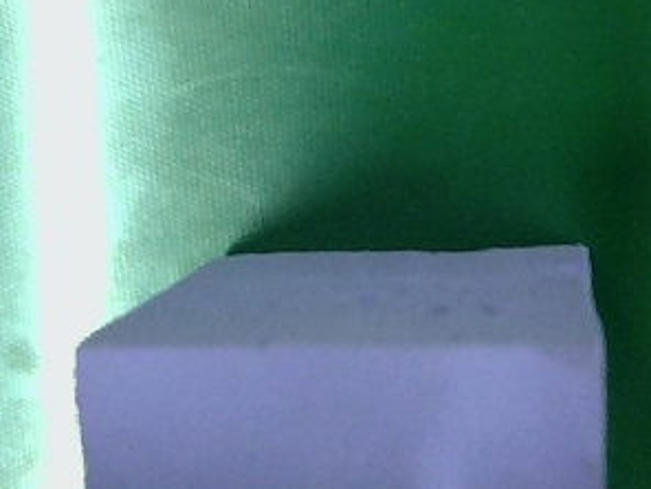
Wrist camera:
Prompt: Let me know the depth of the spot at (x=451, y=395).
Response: Depth: 0.112 meters.

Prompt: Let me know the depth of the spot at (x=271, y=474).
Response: Depth: 0.116 meters.

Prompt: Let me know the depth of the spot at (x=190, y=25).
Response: Depth: 0.161 meters.

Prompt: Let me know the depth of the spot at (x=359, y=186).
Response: Depth: 0.161 meters.

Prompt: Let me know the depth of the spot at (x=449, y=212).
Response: Depth: 0.159 meters.

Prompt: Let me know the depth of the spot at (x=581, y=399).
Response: Depth: 0.110 meters.

